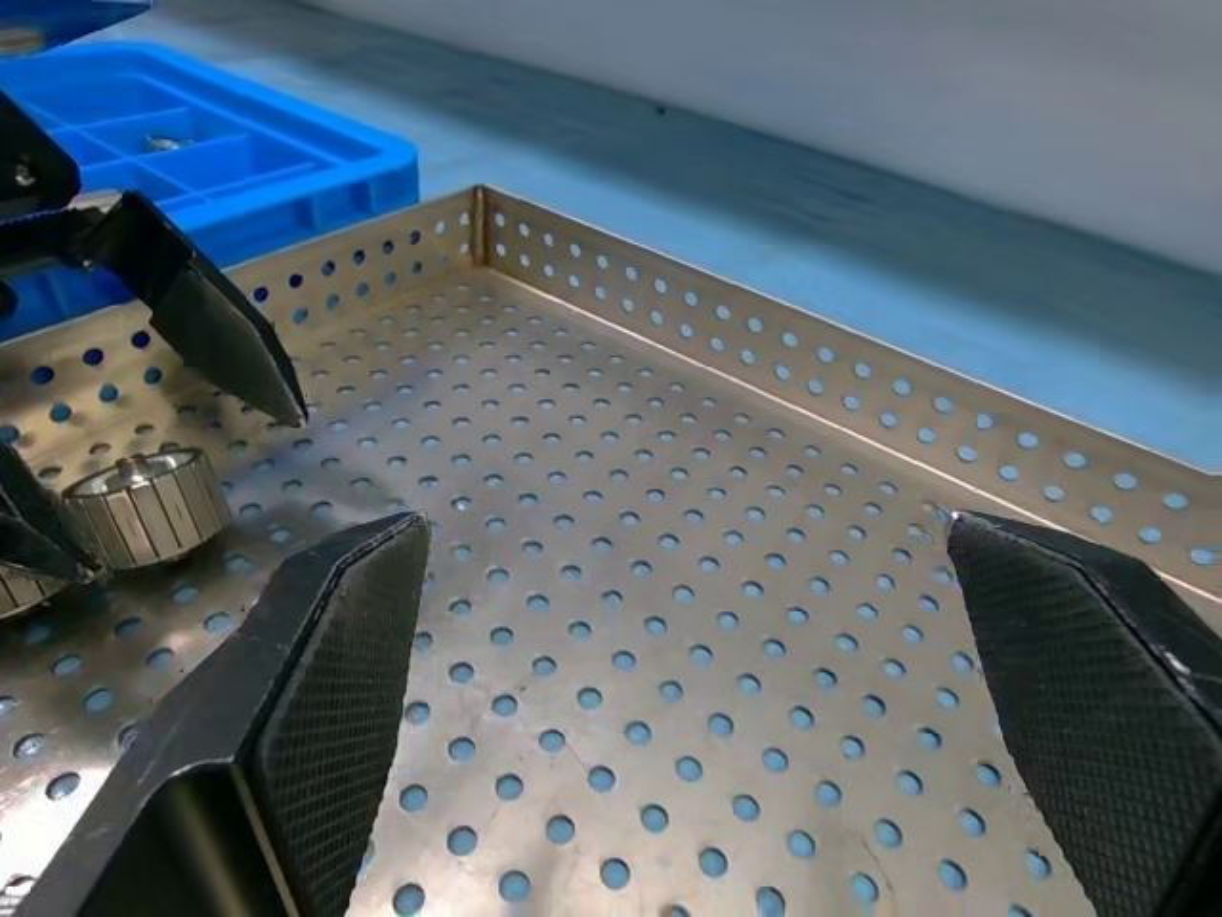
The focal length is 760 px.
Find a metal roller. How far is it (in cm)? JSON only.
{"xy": [149, 507], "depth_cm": 19.3}
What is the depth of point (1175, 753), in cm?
6.2
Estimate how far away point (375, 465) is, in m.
0.241
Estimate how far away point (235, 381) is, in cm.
21.5
